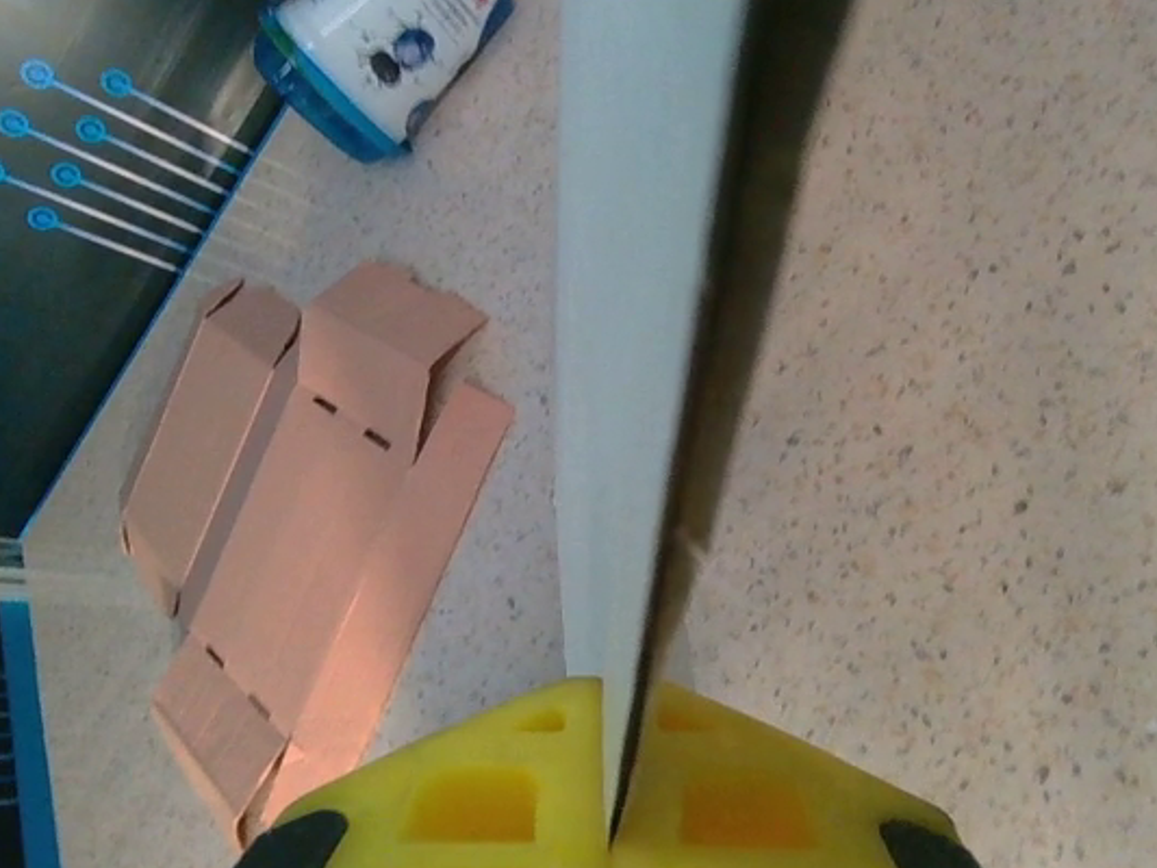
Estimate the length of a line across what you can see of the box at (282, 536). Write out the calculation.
Real size ≈ 27.3 cm
Endpoints: (182, 765), (399, 273)
Size in pixels = sqrt((399 - 182)^2 + (765 - 273)^2) = 538 px
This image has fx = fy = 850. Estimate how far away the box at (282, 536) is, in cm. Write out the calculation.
Depth = focal length * real size / size in pixels = 850 * 27.3 / 538 = 43.1 cm
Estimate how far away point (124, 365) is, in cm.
67.2
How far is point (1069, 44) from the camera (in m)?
0.258
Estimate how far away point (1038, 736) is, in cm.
22.2
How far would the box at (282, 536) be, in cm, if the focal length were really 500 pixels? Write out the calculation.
Depth = focal length * real size / size in pixels = 500 * 27.3 / 538 = 25.4 cm
